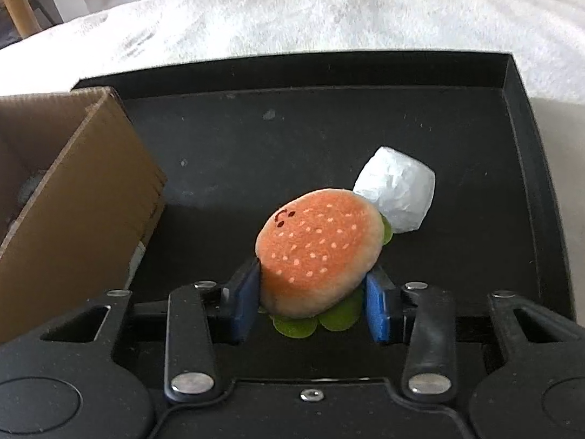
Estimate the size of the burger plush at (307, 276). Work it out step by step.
Physical span ≈ 5.2 cm
Edges: (285, 335), (342, 189)
Span in pixels = √((342 − 285)² + (335 − 189)²) = 157 px
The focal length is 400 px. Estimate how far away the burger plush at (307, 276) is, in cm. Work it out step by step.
Distance = focal length × physical span / span in pixels = 400 × 5.2 / 157 = 13.2 cm
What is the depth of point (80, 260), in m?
0.171
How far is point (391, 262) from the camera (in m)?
0.209
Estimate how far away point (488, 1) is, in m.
0.409
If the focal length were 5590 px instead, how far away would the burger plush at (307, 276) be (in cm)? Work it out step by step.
Distance = focal length × physical span / span in pixels = 5590 × 5.2 / 157 = 185.1 cm
